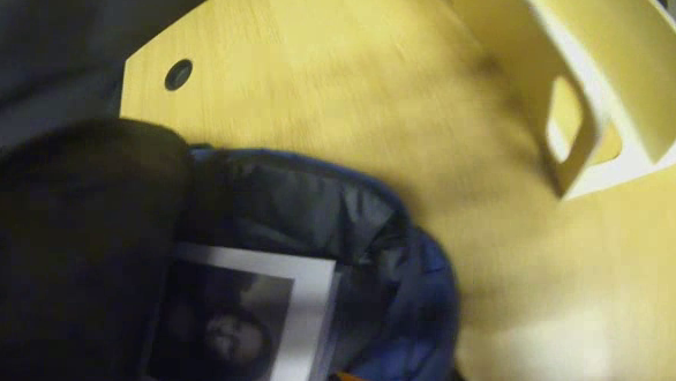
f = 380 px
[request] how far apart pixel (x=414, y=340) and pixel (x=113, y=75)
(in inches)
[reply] They're about 24.4 inches apart.
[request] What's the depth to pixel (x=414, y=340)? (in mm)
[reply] Close to 235 millimetres.
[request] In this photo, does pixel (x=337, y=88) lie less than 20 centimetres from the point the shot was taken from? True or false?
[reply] False
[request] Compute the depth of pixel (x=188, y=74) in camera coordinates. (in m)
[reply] The camera is 0.452 metres from pixel (x=188, y=74).
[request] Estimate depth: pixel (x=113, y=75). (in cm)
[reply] It's 52.1 centimetres away.
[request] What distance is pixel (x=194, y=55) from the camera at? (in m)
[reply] It's about 0.456 metres away.
